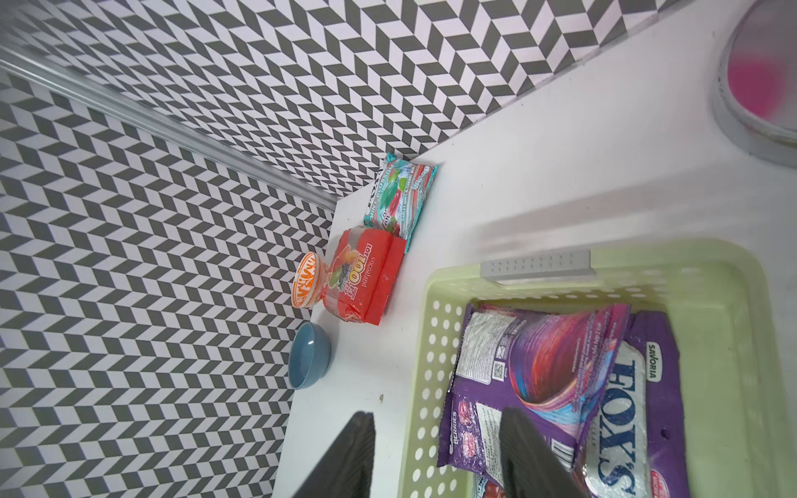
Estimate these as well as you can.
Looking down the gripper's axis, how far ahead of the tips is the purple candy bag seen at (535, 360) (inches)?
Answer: 3 inches
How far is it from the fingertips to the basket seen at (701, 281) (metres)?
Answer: 0.16 metres
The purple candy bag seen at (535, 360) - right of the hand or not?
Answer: yep
